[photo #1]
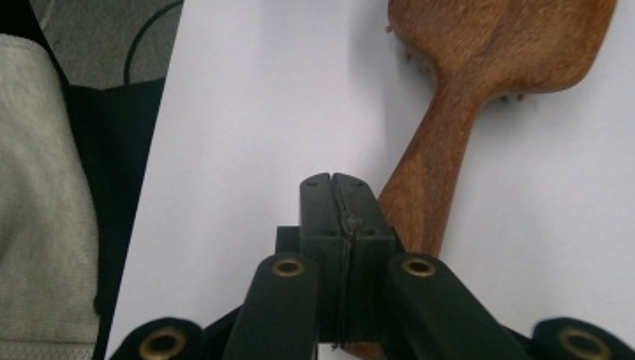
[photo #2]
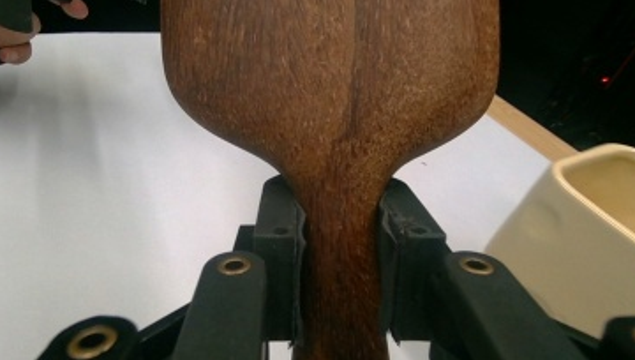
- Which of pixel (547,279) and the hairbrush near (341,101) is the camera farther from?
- pixel (547,279)
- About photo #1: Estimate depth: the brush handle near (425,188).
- 129 millimetres
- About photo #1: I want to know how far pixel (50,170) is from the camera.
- 206 millimetres
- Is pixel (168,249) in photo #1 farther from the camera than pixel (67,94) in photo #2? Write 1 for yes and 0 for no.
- 0
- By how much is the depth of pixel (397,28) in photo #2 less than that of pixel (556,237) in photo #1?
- 82 millimetres
